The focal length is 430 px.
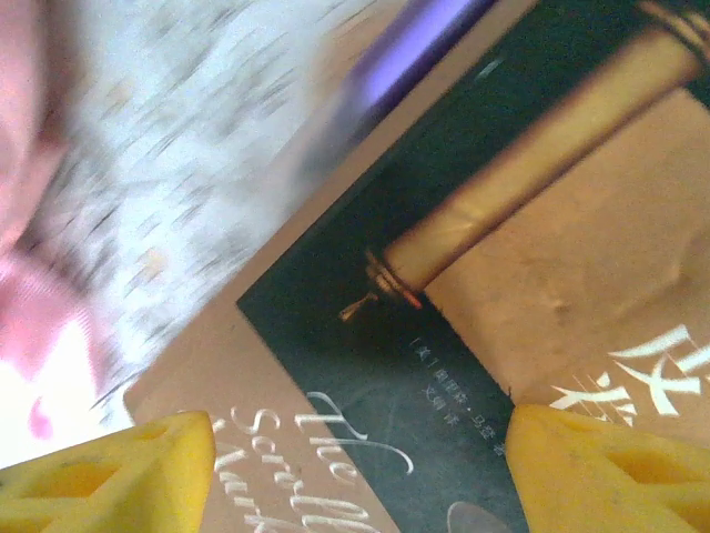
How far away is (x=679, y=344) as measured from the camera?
7.5cm

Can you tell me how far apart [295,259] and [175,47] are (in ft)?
0.25

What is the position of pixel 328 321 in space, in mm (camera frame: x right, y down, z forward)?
(-7, 13, 102)

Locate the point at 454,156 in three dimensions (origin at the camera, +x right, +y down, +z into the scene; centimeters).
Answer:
(1.9, -2.2, 8.5)

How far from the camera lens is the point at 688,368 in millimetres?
75

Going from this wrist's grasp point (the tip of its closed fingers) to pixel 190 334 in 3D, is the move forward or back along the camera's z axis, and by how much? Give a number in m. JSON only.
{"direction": "forward", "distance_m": 0.029}

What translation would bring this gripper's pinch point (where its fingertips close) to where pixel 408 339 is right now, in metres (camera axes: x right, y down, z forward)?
(0.010, -0.020, 0.001)

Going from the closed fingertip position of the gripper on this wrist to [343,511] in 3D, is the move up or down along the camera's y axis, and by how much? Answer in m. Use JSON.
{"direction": "down", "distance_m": 0.028}

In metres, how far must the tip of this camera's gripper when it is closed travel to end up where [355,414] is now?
0.009

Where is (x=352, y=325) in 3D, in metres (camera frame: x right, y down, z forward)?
(-0.001, 0.014, 0.099)

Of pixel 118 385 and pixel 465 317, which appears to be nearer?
pixel 465 317

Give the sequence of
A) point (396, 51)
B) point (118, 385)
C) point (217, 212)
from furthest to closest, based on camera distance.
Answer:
1. point (118, 385)
2. point (217, 212)
3. point (396, 51)

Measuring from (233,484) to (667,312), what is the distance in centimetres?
11.8

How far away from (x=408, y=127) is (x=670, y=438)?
7.6cm

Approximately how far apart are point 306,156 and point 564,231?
0.219 feet

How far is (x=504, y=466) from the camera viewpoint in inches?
3.55

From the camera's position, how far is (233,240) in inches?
5.09

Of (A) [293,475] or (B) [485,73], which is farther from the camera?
(A) [293,475]

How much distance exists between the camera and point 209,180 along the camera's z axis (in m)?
0.13

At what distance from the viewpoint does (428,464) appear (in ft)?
0.32

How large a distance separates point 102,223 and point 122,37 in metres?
0.06

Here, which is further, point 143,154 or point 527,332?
point 143,154

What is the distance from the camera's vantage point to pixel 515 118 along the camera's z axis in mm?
80

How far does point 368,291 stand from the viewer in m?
0.10

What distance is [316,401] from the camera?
0.11 meters

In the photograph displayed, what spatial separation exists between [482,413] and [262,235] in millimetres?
75

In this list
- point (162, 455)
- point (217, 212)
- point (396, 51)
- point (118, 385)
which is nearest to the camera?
point (162, 455)
